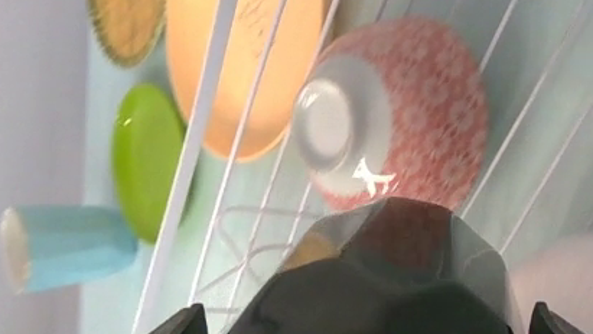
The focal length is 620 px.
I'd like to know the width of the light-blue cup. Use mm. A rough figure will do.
Roughly 79mm.

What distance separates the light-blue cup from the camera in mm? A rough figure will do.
Roughly 600mm.

